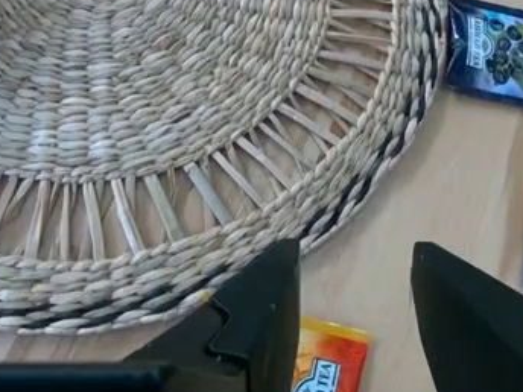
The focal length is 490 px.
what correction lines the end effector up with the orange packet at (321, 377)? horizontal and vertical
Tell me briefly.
Needs 10 millimeters left and 99 millimeters down to point at the orange packet at (321, 377).

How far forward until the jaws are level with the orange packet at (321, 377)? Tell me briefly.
77 millimeters from the fingertips.

